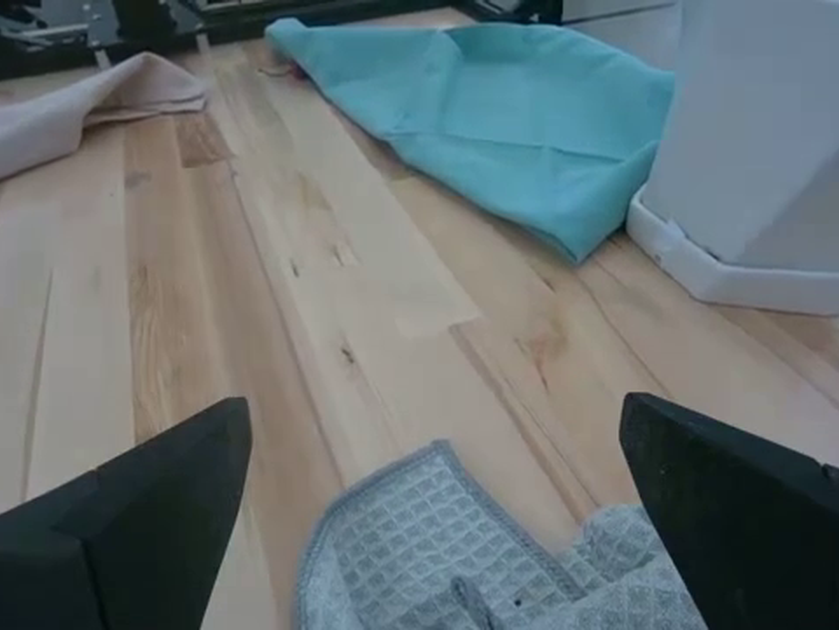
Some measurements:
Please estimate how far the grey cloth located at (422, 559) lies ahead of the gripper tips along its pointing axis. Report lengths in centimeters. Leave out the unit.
5.4
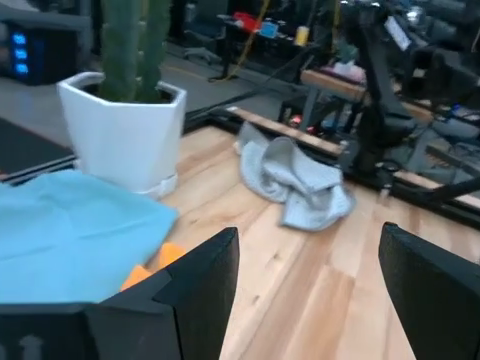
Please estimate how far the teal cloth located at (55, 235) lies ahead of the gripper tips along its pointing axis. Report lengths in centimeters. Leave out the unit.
20.5
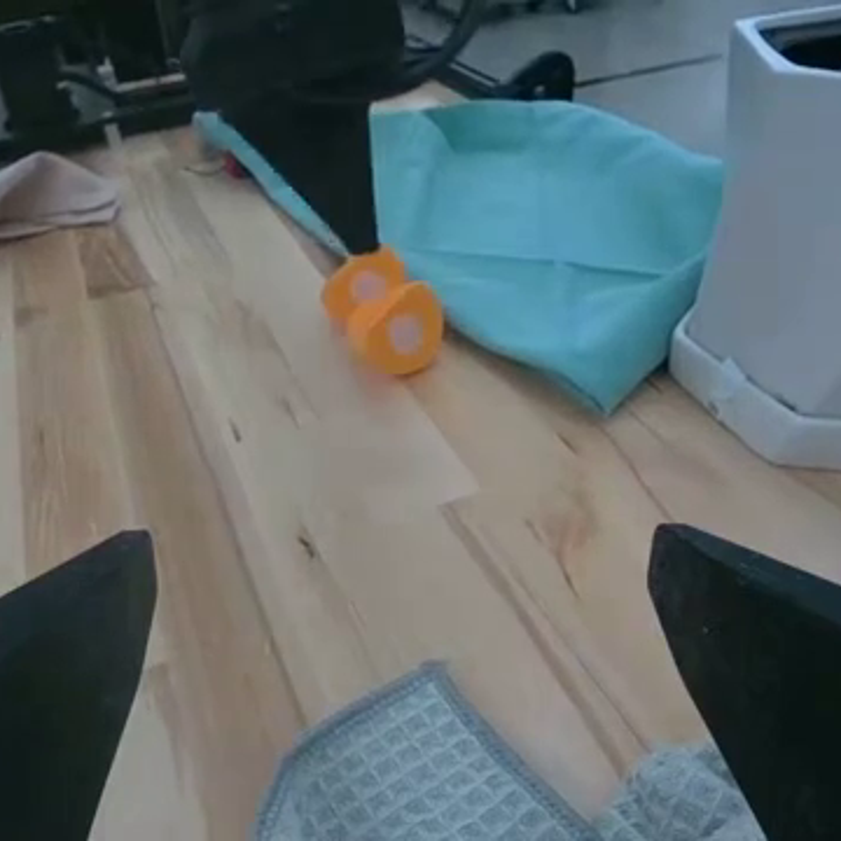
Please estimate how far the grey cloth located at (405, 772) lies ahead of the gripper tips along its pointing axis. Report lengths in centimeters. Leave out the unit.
6.0
